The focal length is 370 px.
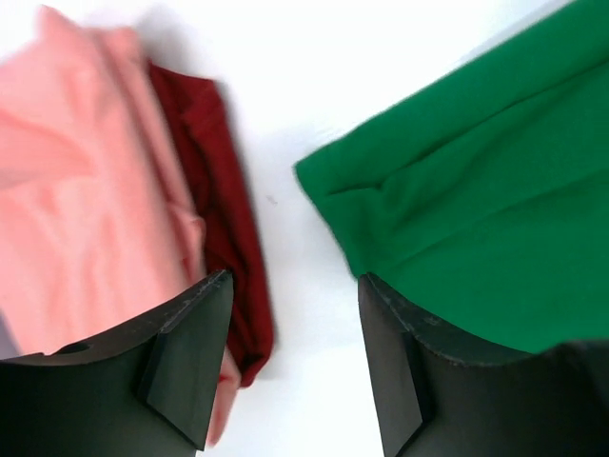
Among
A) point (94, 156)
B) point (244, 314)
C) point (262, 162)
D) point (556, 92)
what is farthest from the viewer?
point (244, 314)

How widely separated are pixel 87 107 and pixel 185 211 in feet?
0.219

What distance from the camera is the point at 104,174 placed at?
0.182 metres

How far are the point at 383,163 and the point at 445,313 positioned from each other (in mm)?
87

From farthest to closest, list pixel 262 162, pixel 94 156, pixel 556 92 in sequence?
pixel 262 162 > pixel 94 156 > pixel 556 92

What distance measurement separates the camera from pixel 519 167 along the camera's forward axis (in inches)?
6.17

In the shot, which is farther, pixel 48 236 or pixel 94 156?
pixel 48 236

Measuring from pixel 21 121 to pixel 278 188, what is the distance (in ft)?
0.452

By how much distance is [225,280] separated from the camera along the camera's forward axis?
144 millimetres

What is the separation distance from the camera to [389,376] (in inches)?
3.70

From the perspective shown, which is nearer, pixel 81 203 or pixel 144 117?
pixel 144 117

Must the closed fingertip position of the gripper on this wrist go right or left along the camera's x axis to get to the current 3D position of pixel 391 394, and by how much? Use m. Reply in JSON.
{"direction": "right", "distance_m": 0.027}

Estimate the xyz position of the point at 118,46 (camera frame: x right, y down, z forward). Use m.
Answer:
(-0.091, -0.090, 0.178)

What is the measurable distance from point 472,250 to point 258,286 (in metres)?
0.127

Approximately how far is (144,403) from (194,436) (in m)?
0.039

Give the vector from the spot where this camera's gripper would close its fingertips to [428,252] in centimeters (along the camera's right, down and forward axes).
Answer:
(6.7, -0.7, 3.8)

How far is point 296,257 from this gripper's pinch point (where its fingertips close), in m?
0.076

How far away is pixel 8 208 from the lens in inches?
9.70

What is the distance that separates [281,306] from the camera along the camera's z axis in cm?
24.4

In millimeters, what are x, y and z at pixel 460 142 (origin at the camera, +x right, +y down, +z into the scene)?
(67, -40, 162)

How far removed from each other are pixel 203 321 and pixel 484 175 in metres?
0.131

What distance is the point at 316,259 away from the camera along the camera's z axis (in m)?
0.220

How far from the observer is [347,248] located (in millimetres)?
187

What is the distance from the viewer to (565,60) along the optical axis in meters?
0.139

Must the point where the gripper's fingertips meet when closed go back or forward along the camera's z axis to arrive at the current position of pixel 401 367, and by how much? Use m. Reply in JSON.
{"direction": "back", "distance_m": 0.068}

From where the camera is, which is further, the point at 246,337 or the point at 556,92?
the point at 246,337

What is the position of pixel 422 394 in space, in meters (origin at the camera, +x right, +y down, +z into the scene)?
(0.021, 0.029, 0.067)
